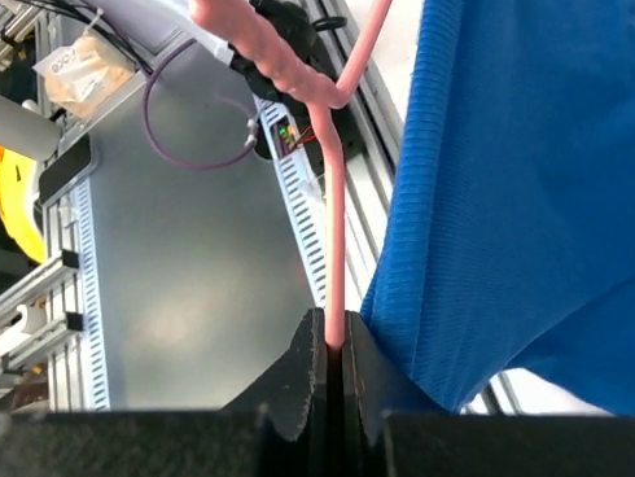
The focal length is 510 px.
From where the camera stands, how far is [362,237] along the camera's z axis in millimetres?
544

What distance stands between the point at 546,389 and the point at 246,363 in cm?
31.9

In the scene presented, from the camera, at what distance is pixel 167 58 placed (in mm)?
830

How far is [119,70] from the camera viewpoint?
0.864 m

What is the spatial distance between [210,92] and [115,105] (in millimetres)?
224

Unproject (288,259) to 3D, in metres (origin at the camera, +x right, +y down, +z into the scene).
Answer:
(-0.033, 0.025, 0.588)

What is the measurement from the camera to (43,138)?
3.113ft

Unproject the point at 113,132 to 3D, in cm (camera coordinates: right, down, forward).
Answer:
(-33.8, -17.5, 86.1)

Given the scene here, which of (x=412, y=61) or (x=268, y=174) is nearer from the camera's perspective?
(x=412, y=61)

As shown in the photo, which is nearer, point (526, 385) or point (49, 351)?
point (526, 385)

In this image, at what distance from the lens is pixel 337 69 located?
63.1 cm

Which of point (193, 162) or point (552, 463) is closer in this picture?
point (552, 463)

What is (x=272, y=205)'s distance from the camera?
0.625 meters

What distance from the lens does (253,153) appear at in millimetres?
670

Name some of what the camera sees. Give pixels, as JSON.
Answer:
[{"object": "pink wire hanger", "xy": [336, 235]}]

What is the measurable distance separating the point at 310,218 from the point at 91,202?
0.437 meters

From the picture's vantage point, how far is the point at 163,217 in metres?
0.729

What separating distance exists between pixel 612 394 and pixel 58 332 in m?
0.704
